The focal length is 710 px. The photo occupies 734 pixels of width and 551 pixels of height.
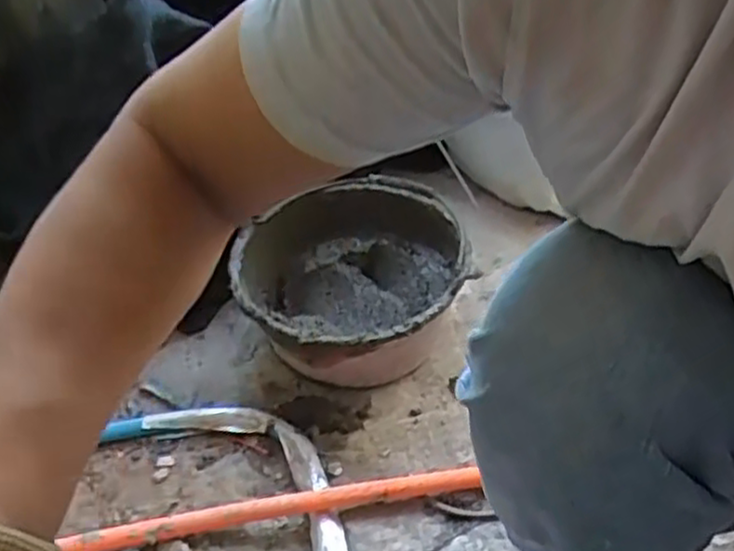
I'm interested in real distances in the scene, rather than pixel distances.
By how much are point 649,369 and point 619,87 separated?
0.11m

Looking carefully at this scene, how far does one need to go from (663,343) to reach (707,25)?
0.379 feet

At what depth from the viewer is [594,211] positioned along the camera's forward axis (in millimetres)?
289

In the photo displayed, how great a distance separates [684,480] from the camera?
11.77 inches

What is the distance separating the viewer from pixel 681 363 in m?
0.27

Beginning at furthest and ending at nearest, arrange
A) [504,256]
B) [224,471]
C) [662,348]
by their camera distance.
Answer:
[504,256]
[224,471]
[662,348]

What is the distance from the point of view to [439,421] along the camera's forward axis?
2.719ft

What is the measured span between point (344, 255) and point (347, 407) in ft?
0.73

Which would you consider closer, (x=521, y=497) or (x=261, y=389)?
(x=521, y=497)

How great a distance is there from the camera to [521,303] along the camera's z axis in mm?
310

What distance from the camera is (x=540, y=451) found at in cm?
29.8

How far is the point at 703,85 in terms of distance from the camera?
0.729ft

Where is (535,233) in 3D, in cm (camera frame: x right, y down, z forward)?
(25.9, -6.5, 110.5)

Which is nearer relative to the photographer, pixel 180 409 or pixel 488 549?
pixel 488 549

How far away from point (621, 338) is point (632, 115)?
3.41 inches

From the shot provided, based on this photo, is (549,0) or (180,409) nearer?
(549,0)

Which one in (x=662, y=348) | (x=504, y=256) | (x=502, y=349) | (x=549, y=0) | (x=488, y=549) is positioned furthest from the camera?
(x=504, y=256)

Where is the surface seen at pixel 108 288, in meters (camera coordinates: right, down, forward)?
(-0.115, 0.006, 0.315)

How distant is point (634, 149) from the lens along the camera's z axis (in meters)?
0.25

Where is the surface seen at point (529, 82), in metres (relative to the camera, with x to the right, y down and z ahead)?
(0.056, -0.067, 0.247)

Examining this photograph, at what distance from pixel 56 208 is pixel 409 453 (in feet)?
1.83

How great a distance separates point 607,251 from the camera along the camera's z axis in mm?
300

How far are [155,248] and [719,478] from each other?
10.55 inches
